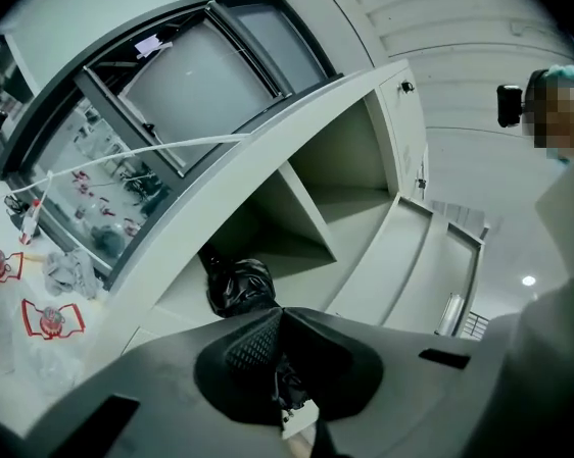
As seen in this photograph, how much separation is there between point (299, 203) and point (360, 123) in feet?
0.73

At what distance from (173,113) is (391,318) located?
115.2cm

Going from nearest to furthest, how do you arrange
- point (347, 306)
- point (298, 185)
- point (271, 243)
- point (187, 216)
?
point (187, 216), point (298, 185), point (347, 306), point (271, 243)

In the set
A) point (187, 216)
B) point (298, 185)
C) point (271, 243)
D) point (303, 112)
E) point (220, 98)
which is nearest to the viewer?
point (187, 216)

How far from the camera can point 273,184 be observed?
24.9 centimetres

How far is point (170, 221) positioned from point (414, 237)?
1.327 ft

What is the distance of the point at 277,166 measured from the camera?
128 millimetres

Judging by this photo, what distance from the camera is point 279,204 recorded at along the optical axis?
1.018 ft

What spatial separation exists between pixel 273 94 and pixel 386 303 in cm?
110.2

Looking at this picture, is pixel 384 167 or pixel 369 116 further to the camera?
pixel 384 167

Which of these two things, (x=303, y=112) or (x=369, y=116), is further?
(x=369, y=116)

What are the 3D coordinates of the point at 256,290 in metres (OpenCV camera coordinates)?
(-0.037, 0.077, 0.182)

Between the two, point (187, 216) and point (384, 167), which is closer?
point (187, 216)

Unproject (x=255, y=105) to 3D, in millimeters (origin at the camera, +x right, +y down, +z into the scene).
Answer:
(-184, -773, 803)

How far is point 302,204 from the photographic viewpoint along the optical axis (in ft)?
0.76

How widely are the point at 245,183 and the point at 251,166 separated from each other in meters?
0.01

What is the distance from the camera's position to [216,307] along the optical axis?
163mm

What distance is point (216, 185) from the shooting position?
10.2cm

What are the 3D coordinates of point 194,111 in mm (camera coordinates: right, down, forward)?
(-490, -645, 638)

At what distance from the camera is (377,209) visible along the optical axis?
353 mm

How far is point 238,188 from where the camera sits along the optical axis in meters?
0.11

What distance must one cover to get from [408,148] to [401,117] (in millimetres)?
86

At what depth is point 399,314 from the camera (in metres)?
0.22
